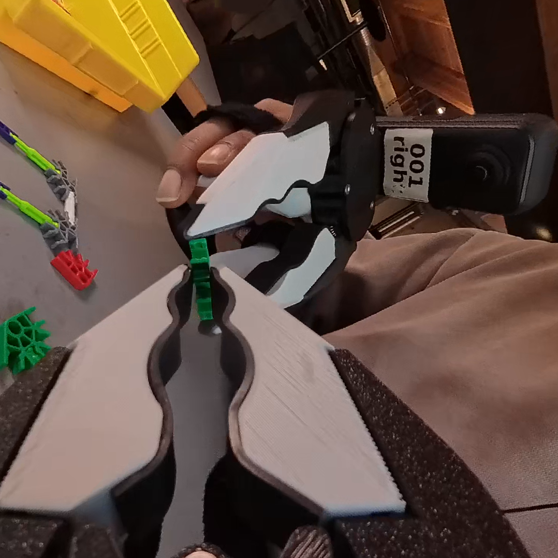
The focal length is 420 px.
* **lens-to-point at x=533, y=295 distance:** 34 centimetres
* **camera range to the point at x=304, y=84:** 145 centimetres
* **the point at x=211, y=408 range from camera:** 30 centimetres
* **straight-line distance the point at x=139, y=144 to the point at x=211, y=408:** 32 centimetres
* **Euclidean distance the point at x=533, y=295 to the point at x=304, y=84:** 128 centimetres
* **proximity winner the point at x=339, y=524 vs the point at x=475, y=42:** the point at x=339, y=524
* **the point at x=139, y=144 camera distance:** 46 centimetres
